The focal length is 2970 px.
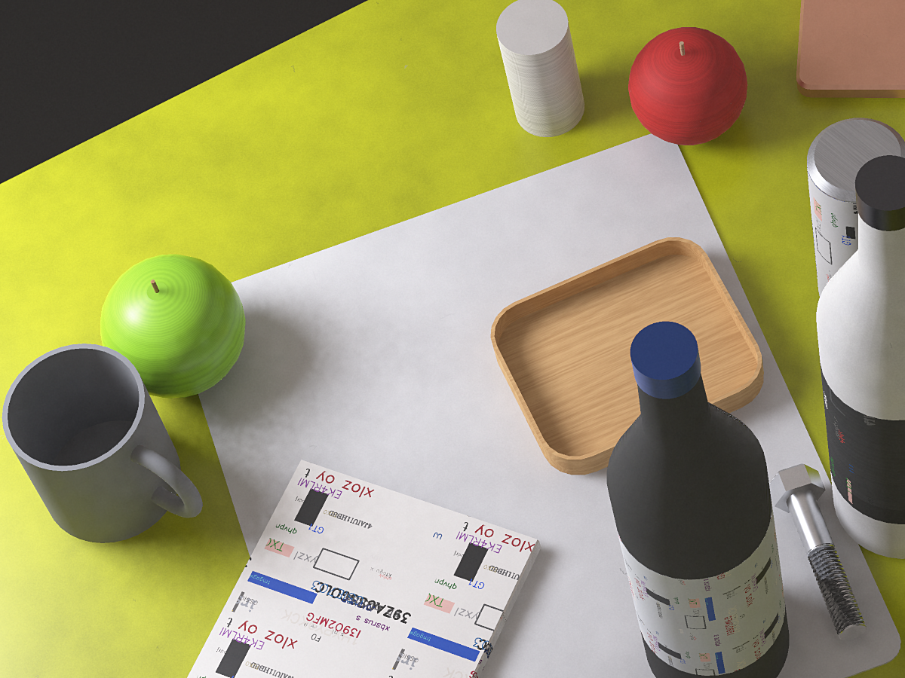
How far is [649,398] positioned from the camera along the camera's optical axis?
1320mm

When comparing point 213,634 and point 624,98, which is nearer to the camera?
point 213,634

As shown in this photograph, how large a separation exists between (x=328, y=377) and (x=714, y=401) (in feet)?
0.734

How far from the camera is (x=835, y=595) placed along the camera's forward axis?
1543mm

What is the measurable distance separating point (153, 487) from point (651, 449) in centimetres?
37.3

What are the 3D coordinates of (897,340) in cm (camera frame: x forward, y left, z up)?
(139.7, -21.0, -0.1)

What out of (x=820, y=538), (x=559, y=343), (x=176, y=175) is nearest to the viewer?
(x=820, y=538)

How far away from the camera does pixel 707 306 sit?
1.664 meters

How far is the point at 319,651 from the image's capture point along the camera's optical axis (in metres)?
1.583

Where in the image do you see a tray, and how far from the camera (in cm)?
(593,335), 166.6 cm

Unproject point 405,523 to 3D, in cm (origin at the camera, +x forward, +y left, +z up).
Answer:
(161.5, 2.6, -10.1)

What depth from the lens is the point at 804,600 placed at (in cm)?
156.5

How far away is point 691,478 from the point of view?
136.1 centimetres

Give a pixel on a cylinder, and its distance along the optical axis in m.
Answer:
(541, 66), 1.687 m

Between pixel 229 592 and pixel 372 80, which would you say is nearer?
pixel 229 592

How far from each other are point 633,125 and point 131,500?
0.374 m

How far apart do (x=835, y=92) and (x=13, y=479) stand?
0.523 m

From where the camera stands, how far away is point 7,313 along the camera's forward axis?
5.710 feet

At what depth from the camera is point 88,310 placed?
1.733 metres
